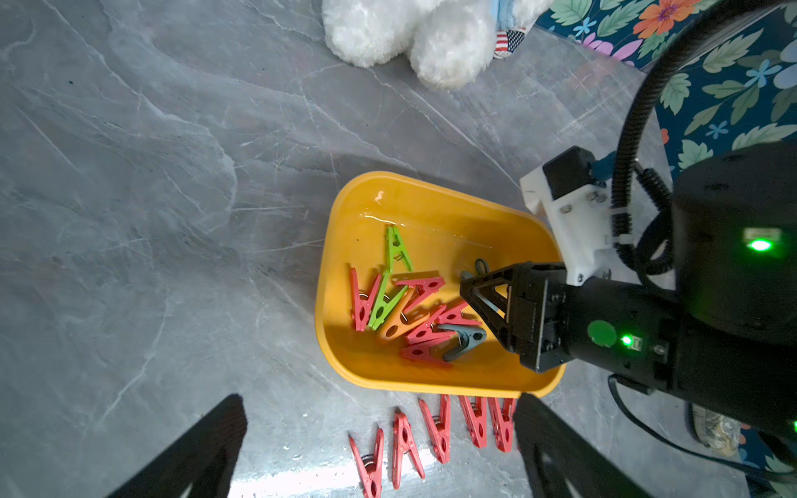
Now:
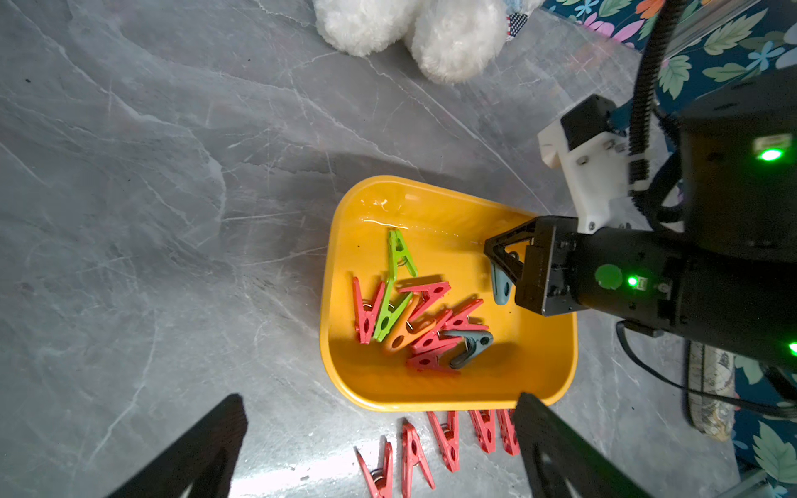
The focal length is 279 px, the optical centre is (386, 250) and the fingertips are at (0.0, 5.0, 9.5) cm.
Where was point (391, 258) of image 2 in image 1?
[388, 253]
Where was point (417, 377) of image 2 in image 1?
[409, 366]
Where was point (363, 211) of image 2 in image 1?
[361, 206]
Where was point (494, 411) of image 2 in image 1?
[485, 402]
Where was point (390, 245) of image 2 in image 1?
[388, 240]
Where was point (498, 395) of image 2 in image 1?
[487, 385]
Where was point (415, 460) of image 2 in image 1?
[406, 448]
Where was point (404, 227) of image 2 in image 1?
[402, 224]
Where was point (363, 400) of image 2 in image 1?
[353, 375]
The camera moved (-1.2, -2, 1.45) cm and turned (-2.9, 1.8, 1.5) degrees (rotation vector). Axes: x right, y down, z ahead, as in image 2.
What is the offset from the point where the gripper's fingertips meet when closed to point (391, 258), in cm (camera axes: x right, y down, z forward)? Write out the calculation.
In image 1: (388, 253)
Lens distortion: small
With the camera's turn undone = (388, 253) rotated by (2.9, -1.8, -1.5) degrees = (379, 239)
Shift in y = 239 − 258 = -19 px
Pixels from centre = 239 − 250 = -11 px
Depth = (focal length × move down − pixels from centre × move ahead) ÷ shift = (279 × (-2) − (-11) × 1.45) ÷ (-19) = (-558 − (-15.95)) ÷ (-19) = -542.05 ÷ (-19) = 28.5 cm
Right of the camera = (x − centre x) × depth ÷ focal length = (391 − 386) × 28.5 ÷ 279 = 0.5 cm
Down from the camera = (y − centre y) × depth ÷ focal length = (258 − 250) × 28.5 ÷ 279 = 0.8 cm
Offset = (right, down, depth) − fingertips = (0.5, 0.8, 28.5) − (0.0, 5.0, 9.5) = (0.5, -4.2, 19.0) cm
Between the fingers? no
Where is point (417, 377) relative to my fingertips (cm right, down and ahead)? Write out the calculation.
In image 1: (409, 366)
Lens distortion: small
With the camera's turn undone = (409, 366) rotated by (2.9, -1.8, -1.5) degrees = (403, 349)
Shift in y = 349 − 377 = -28 px
Pixels from centre = 349 − 250 = 99 px
Depth = (focal length × move down − pixels from centre × move ahead) ÷ shift = (279 × (-2) − 99 × 1.45) ÷ (-28) = (-558 − 143.55) ÷ (-28) = -701.55 ÷ (-28) = 25.1 cm
Right of the camera ≈ 2.8 cm
Down from the camera ≈ 10.7 cm
Offset = (right, down, depth) − fingertips = (2.8, 10.7, 25.1) − (0.0, 5.0, 9.5) = (2.8, 5.7, 15.6) cm
Between the fingers? no
